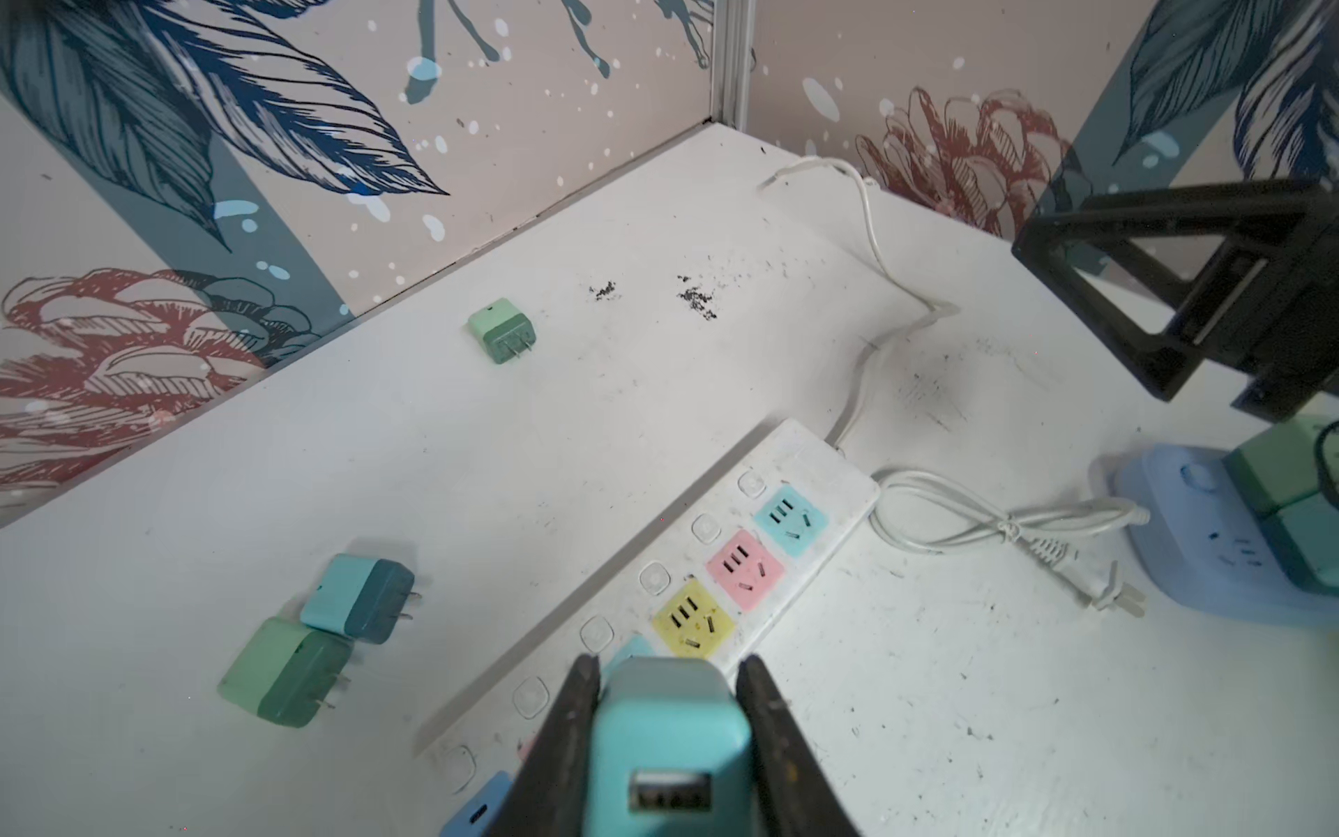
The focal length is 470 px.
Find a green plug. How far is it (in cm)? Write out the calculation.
Location: (504, 329)
Edge pixels: (489, 305), (516, 354)
Span in the image = √((516 − 489)² + (354 − 305)²) = 56 px
Real span ≈ 4.8 cm
Distance = focal length × real span / span in the image = 470 × 4.8 / 56 = 40.3 cm
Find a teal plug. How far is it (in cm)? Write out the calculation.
Location: (671, 736)
Edge pixels: (590, 746), (751, 748)
Span in the image = √((751 − 590)² + (748 − 746)²) = 161 px
Real span ≈ 2.4 cm
Distance = focal length × real span / span in the image = 470 × 2.4 / 161 = 7.0 cm
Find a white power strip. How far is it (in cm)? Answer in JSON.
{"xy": [774, 518], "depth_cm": 29.2}
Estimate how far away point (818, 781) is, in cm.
6.3
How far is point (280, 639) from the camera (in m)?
0.26
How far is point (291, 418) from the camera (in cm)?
38.8
